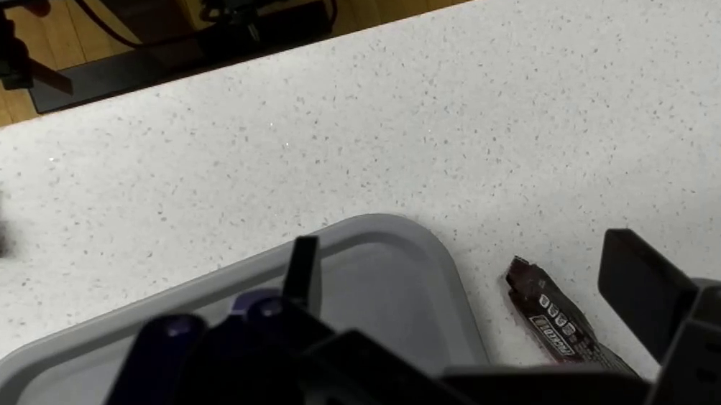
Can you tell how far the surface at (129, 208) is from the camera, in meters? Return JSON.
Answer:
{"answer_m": 0.321}
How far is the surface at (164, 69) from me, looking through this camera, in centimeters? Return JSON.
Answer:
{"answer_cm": 104.0}
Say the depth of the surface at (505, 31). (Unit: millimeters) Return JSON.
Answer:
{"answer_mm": 356}
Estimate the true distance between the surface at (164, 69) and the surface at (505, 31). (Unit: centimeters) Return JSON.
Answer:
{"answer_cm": 85.4}
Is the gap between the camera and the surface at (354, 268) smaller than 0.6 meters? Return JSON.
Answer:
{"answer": true}
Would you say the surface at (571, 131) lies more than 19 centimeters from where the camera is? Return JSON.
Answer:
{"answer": true}
